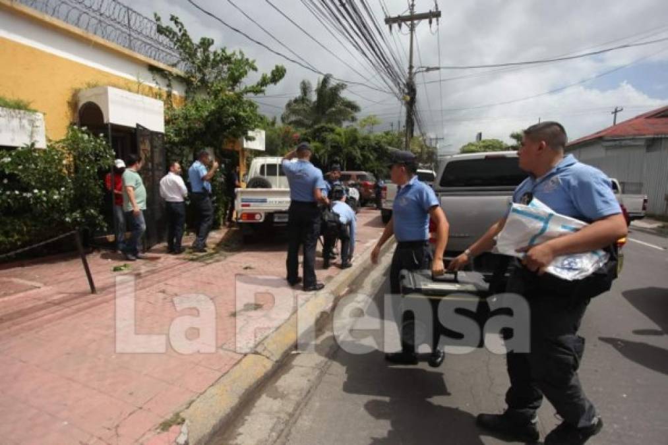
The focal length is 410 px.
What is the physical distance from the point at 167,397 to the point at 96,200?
188 inches

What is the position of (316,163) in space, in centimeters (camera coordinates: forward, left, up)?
(2362, 98, 340)

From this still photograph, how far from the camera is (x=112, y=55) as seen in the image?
26.3ft

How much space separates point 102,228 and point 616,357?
7152 mm

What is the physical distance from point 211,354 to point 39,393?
1.22 meters

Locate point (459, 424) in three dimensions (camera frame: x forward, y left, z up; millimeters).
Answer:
(2797, -855, -1374)

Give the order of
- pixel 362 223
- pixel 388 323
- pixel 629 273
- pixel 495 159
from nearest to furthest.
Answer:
pixel 388 323
pixel 495 159
pixel 629 273
pixel 362 223

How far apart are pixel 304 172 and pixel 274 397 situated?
113 inches

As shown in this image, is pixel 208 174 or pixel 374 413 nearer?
pixel 374 413

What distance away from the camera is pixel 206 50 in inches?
397

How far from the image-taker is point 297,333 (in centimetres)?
417

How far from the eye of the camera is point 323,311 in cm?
484

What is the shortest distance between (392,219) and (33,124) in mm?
5560

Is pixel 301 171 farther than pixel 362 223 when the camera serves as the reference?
No

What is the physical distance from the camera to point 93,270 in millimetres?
6000

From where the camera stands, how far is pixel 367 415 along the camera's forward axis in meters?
2.91

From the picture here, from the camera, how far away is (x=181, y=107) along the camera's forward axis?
31.4 ft

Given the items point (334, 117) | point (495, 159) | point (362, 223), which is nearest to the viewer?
point (495, 159)

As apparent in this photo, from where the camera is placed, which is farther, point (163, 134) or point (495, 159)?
point (163, 134)

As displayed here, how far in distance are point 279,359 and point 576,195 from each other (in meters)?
2.71

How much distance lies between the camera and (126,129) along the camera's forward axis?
9008 millimetres

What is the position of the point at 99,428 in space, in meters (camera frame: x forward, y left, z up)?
(2.52, 1.43, -1.26)

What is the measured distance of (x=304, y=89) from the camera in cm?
2836
